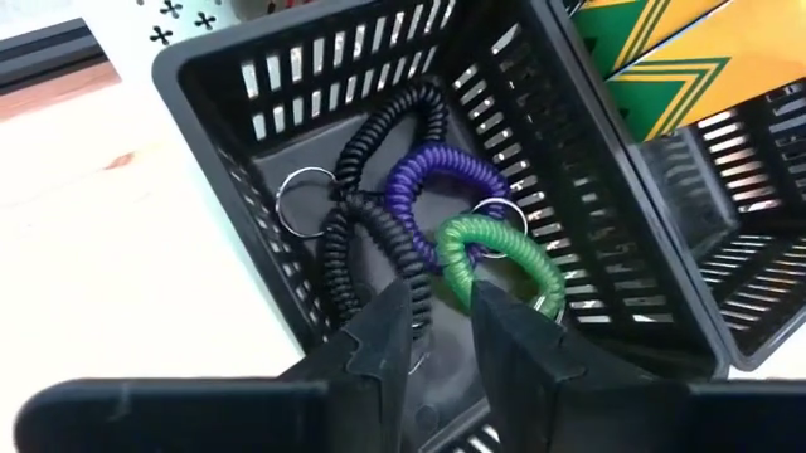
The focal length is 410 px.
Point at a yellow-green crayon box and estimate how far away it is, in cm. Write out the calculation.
Position in the image: (737, 55)
Edges: (698, 23), (732, 106)
Apparent size = sqrt((732 - 698)**2 + (106 - 23)**2) = 90 px
Real size ~ 2.6 cm
Distance = focal length * real size / apparent size = 410 * 2.6 / 90 = 11.8 cm
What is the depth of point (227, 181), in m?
0.096
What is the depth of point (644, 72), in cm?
13.4
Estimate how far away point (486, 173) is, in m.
0.168
